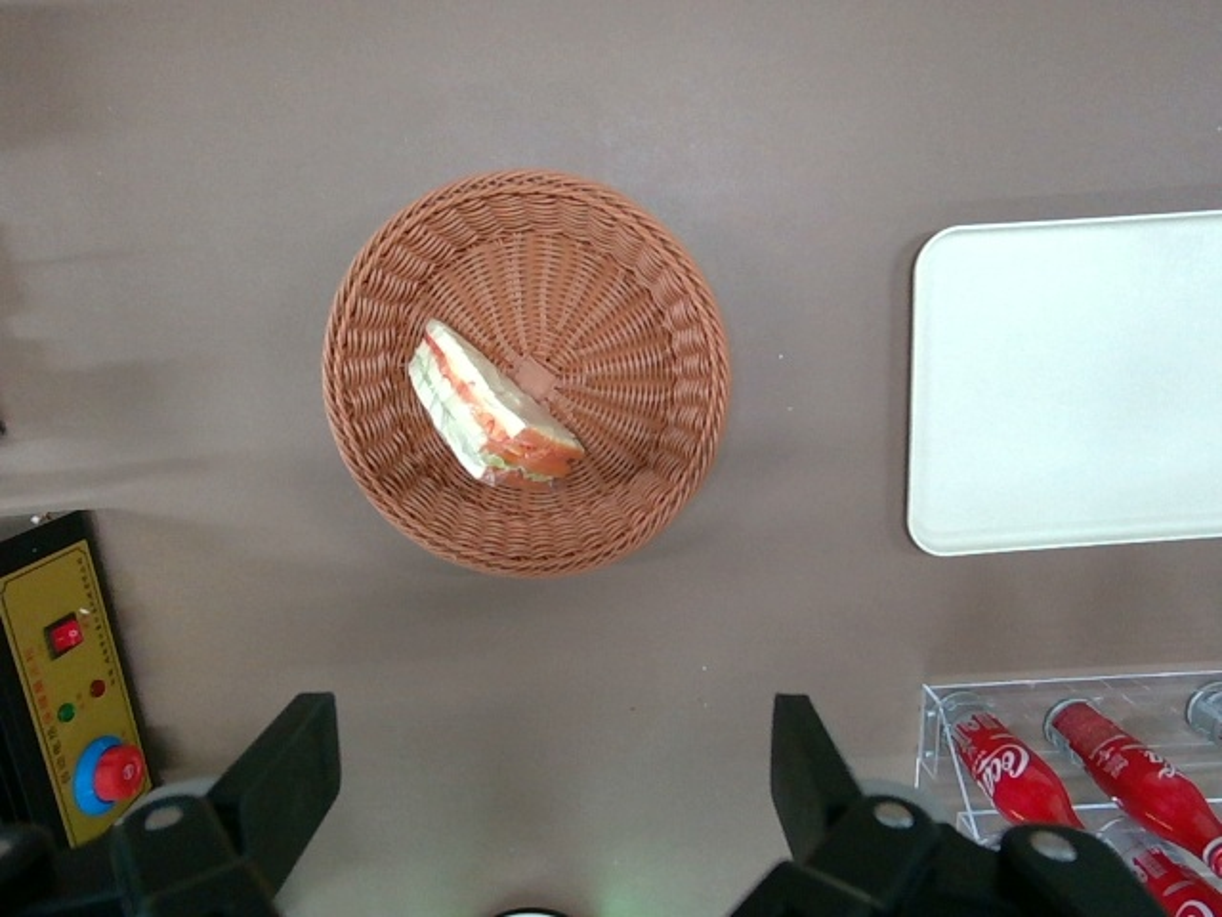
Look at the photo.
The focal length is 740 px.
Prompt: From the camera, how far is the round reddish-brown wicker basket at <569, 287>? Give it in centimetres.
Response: The camera is 55.8 centimetres from the round reddish-brown wicker basket at <569, 287>.

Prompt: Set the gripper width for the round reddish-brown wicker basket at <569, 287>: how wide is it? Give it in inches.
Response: About 11.4 inches across.

